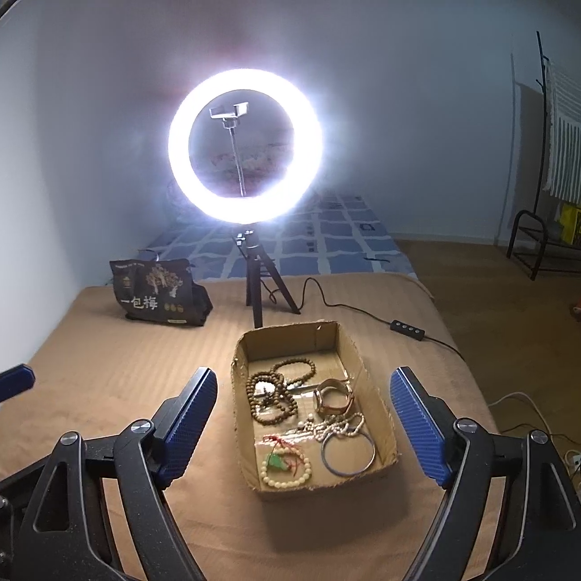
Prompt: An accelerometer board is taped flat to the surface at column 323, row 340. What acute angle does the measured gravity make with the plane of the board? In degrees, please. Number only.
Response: 7

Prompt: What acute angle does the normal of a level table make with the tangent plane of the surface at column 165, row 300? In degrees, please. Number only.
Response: 16

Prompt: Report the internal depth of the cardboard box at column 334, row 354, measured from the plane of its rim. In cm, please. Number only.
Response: 5.6

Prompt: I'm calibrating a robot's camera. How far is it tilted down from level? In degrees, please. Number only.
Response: 31

